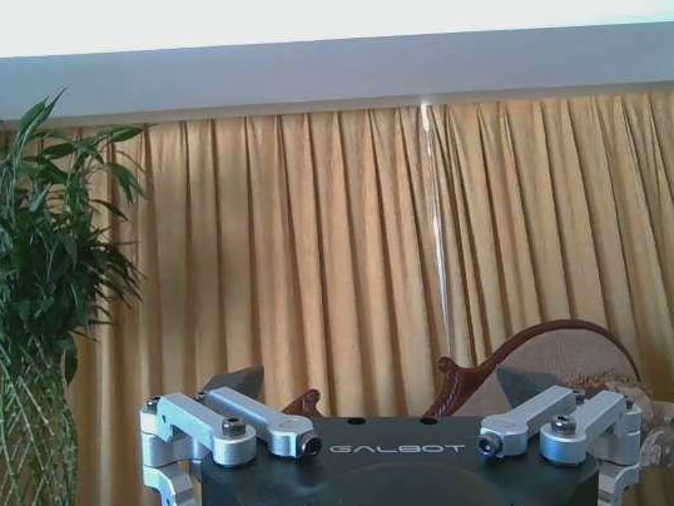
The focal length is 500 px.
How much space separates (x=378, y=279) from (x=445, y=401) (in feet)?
2.648

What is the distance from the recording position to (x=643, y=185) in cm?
274.1

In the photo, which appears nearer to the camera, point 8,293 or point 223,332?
point 8,293

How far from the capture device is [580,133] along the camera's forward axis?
9.214 ft

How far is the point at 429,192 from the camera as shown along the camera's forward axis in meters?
2.691

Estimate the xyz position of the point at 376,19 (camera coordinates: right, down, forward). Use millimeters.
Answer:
(159, -931, 1964)

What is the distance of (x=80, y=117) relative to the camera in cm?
250.5

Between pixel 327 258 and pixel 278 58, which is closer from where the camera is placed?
pixel 278 58

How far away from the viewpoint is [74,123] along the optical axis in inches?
101.86

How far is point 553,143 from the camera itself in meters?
2.794

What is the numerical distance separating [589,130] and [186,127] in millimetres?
2296

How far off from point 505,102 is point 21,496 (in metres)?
2.898

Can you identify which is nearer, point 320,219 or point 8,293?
point 8,293

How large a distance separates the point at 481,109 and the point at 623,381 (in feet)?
5.597

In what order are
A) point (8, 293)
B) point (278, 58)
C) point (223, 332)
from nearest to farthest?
point (8, 293), point (278, 58), point (223, 332)

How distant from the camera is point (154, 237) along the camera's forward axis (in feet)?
8.613

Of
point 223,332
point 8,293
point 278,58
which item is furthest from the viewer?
point 223,332

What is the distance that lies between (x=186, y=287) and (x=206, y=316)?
18.4 centimetres

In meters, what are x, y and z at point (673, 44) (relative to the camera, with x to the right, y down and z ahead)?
(1.523, -0.945, 2.165)

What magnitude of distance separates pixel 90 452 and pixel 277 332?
106.2 centimetres

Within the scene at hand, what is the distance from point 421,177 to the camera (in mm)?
2706

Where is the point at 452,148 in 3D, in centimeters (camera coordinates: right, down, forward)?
(65.6, -59.1, 276.7)

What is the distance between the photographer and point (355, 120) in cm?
277.2
